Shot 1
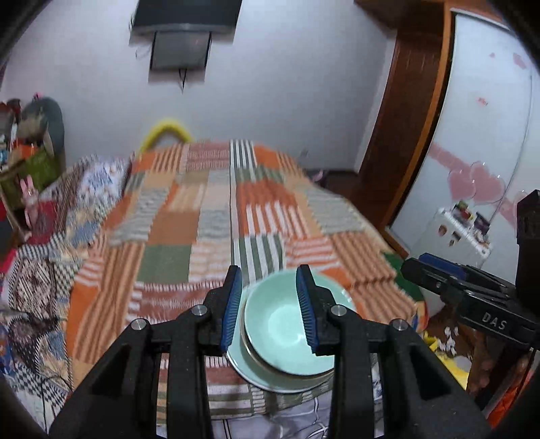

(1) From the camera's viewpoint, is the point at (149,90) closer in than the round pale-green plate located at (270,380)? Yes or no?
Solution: no
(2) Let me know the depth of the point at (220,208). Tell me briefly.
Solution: Maybe 51.7 centimetres.
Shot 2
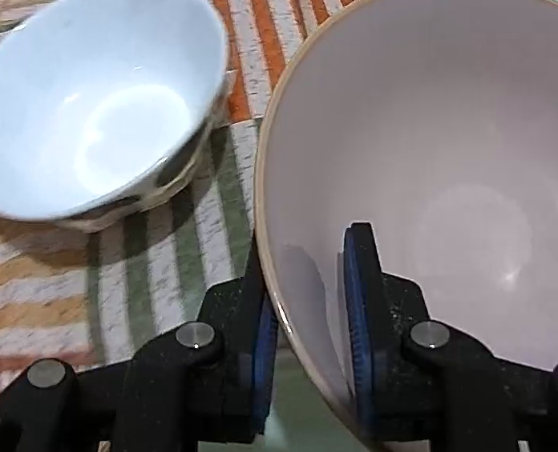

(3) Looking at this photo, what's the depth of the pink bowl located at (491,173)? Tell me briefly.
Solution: That's 16.2 centimetres.
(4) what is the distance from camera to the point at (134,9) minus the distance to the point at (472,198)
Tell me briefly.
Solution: 8.0 centimetres more distance.
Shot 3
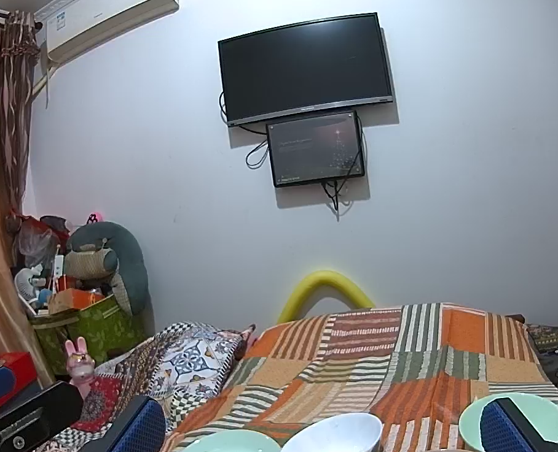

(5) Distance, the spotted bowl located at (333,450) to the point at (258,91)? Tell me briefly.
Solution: About 149.2 centimetres.
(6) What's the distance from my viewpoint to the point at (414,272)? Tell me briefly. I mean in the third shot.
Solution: It's about 163.7 centimetres away.
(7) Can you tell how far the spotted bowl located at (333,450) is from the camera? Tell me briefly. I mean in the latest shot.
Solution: I'd say 45.5 centimetres.
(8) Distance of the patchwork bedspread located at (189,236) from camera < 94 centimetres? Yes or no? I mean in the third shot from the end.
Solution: yes
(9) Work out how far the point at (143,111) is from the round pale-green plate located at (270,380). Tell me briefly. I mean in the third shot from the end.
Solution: Just about 162.7 centimetres.
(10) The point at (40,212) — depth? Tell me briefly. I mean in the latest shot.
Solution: 203.8 centimetres, roughly.
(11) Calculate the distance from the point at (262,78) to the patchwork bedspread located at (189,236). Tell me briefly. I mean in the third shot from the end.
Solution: About 148.0 centimetres, straight-line.
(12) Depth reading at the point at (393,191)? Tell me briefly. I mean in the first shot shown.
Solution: The point at (393,191) sits about 192.7 centimetres away.
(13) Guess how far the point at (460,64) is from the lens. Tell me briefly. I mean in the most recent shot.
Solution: The camera is 149.0 centimetres from the point at (460,64).
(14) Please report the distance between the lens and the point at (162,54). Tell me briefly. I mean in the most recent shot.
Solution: Approximately 178.2 centimetres.
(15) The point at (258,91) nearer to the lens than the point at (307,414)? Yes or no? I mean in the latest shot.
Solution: no
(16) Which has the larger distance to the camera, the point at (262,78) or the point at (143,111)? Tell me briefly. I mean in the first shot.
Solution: The point at (262,78) is farther.
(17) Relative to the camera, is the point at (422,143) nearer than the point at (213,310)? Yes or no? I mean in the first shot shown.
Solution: no
